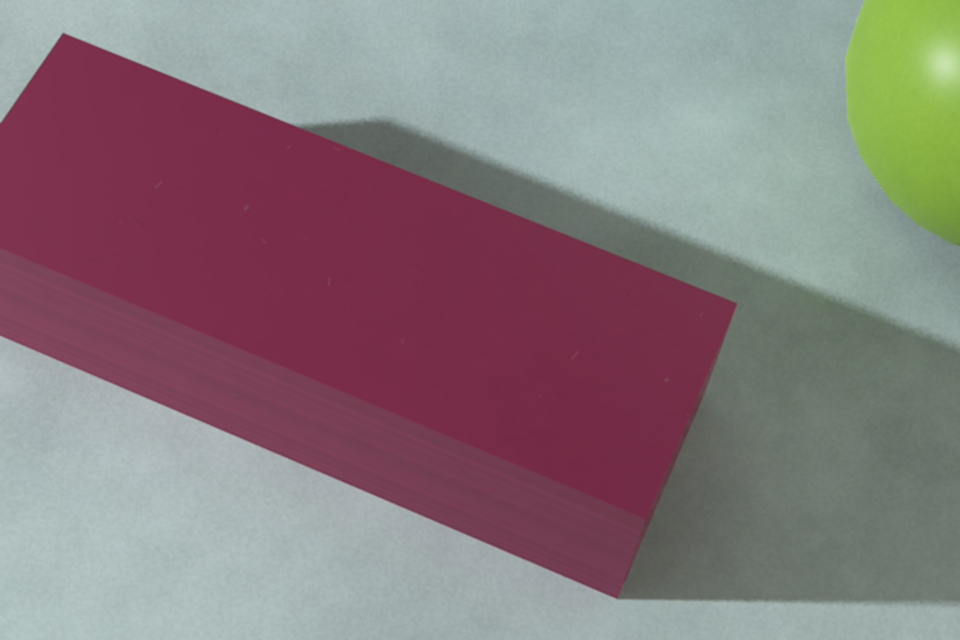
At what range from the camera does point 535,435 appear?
1.132ft

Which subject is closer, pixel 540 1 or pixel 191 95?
pixel 191 95

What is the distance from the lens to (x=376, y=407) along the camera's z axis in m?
0.35

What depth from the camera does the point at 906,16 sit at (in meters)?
0.38

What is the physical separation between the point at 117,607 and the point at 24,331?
0.189 ft

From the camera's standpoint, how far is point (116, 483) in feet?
1.23

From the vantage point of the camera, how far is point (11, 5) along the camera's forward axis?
1.403ft

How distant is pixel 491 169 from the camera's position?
41.6 centimetres

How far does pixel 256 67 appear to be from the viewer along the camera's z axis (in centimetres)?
42.4

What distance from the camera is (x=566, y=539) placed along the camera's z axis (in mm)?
358

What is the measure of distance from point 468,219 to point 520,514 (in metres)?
0.06

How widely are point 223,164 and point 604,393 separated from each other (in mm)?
82

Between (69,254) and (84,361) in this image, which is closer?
(69,254)

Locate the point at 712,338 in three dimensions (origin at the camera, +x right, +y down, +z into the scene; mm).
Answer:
(41, 3, 357)

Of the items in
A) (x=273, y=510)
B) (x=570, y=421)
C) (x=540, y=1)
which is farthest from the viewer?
(x=540, y=1)

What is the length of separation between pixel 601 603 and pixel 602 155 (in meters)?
0.10

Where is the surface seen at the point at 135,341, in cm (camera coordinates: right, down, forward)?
(-6.3, 0.4, 36.5)

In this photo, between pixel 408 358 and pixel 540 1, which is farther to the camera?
pixel 540 1

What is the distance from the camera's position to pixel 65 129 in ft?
1.21

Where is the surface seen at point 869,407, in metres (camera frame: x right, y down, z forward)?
(0.077, 0.017, 0.394)

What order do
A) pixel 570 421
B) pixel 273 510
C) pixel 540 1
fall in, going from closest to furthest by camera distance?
pixel 570 421 → pixel 273 510 → pixel 540 1

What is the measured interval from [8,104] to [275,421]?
9.9cm

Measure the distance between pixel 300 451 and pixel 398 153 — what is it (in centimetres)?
7.4
